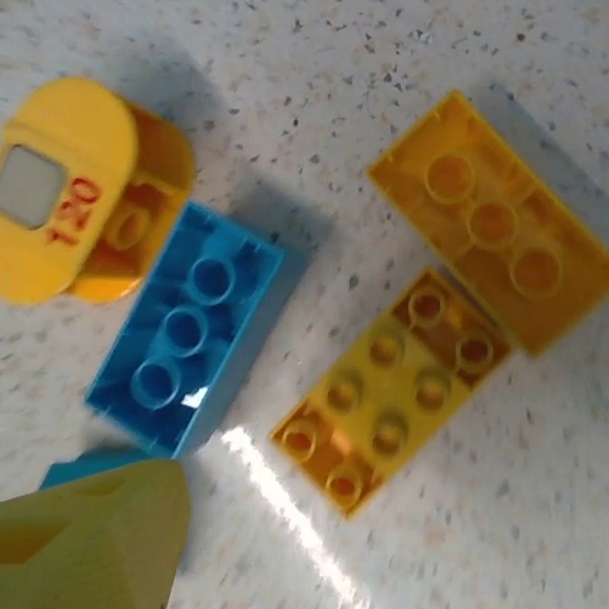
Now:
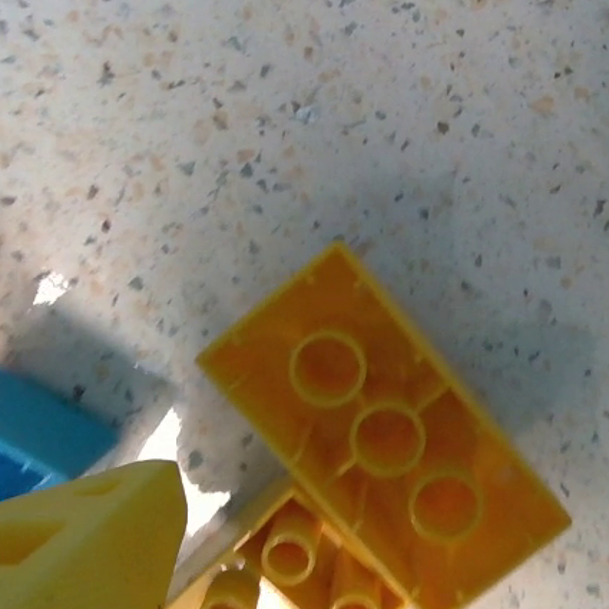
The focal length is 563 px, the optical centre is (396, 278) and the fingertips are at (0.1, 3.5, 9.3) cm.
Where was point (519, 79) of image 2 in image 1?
out of view
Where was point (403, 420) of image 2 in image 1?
[504, 213]
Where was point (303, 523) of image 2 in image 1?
[435, 289]
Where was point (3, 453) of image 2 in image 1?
[245, 239]
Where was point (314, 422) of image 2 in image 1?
[442, 218]
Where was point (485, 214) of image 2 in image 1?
[554, 93]
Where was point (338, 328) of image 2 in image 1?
[456, 150]
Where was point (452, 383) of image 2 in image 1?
[536, 181]
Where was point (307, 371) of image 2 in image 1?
[436, 181]
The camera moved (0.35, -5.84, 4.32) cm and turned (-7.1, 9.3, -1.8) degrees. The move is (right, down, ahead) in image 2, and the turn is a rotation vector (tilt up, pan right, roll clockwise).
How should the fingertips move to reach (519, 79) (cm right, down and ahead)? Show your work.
Match in image 1: out of view, so can't triangulate
Depth ≈ 11.1 cm
Right of the camera = (x - centre x) · depth / focal length = (519 - 396) · 11.1 / 563 = 2.4 cm
Down from the camera = (y - centre y) · depth / focal length = (79 - 278) · 11.1 / 563 = -3.9 cm
From the fingertips = (right, down, depth) - fingertips = (2.4, -3.9, 11.1) - (0.1, 3.5, 9.3) = (2.3, -7.4, 1.8) cm
Between the fingers? no
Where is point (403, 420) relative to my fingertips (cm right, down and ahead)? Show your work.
Match in image 1: (504, 213)
Lens distortion: small
With the camera's turn undone = (504, 213) rotated by (7.1, -9.3, 1.8) degrees = (416, 145)
Parallax in y = 145 - 420 = -275 px
Pixels from centre = 145 - 278 = -133 px
Depth = (focal length · move down - pixels from centre · move ahead) / parallax = (563 · (-5.84) - (-133) · 4.32) / (-275) = (-3287.92 - (-574.56)) / (-275) = -2713.36 / (-275) = 9.9 cm
Right of the camera = (x - centre x) · depth / focal length = (403 - 396) · 9.9 / 563 = 0.1 cm
Down from the camera = (y - centre y) · depth / focal length = (420 - 278) · 9.9 / 563 = 2.5 cm
From the fingertips = (right, down, depth) - fingertips = (0.1, 2.5, 9.9) - (0.1, 3.5, 9.3) = (0.0, -1.0, 0.6) cm
Between the fingers? maybe
